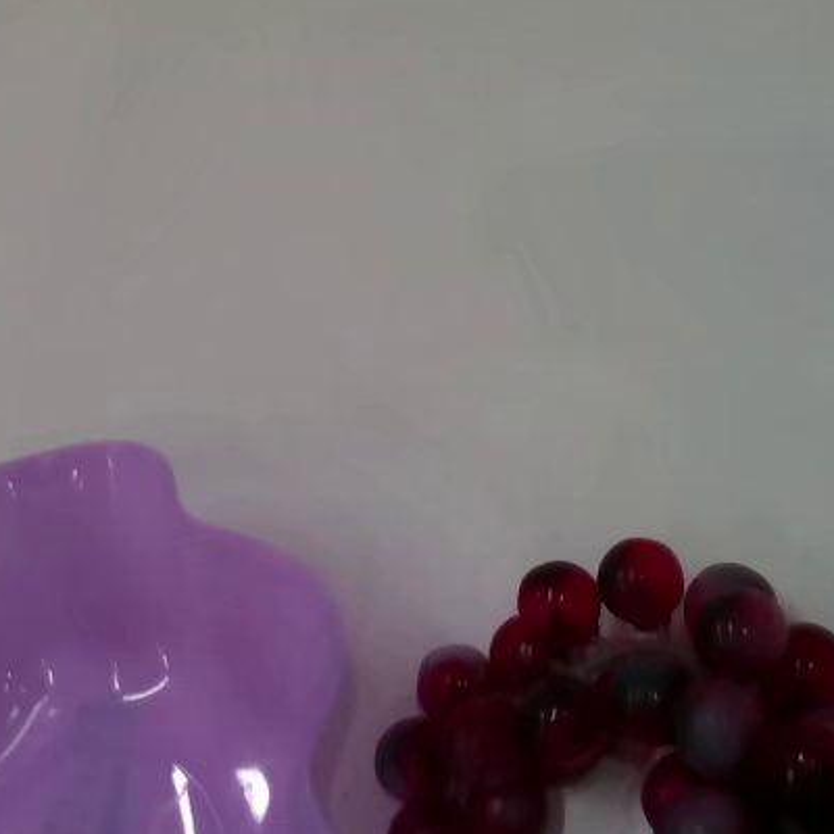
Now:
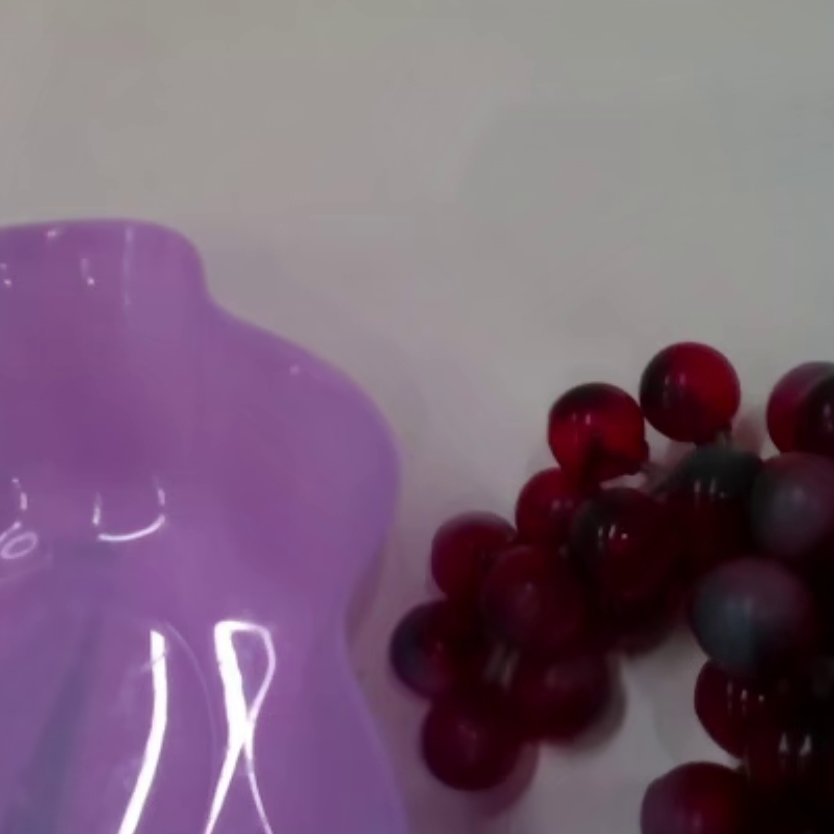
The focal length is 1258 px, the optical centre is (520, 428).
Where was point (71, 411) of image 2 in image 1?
[81, 600]
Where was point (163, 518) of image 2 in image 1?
[167, 679]
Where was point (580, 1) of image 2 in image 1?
[469, 189]
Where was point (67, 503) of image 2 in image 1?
[88, 671]
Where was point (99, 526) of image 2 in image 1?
[117, 689]
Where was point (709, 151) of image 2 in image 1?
[583, 317]
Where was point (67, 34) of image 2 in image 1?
[39, 246]
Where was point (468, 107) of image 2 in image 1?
[385, 291]
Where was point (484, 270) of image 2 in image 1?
[411, 435]
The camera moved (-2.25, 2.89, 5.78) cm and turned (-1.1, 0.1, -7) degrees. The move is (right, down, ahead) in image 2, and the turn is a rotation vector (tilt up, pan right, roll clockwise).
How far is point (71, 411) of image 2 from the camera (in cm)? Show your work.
In image 1: (81, 600)
Lens distortion: small
With the camera's turn undone = (81, 600) rotated by (1.1, -0.1, 7) degrees = (63, 521)
Disparity in y = 521 - 411 = 110 px
Pixels from centre = 521 - 428 = 93 px
Depth = (focal length * move down - pixels from centre * move ahead) / disparity = (1258 * 2.89 - 93 * 5.78) / 110 = (3635.62 - 537.54) / 110 = 3098.08 / 110 = 28.2 cm
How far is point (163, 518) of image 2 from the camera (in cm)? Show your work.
In image 1: (167, 679)
Lens distortion: small
With the camera's turn undone = (167, 679) rotated by (1.1, -0.1, 7) degrees = (139, 609)
Disparity in y = 609 - 518 = 91 px
Pixels from centre = 609 - 428 = 181 px
Depth = (focal length * move down - pixels from centre * move ahead) / disparity = (1258 * 2.89 - 181 * 5.78) / 91 = (3635.62 - 1046.18) / 91 = 2589.44 / 91 = 28.5 cm
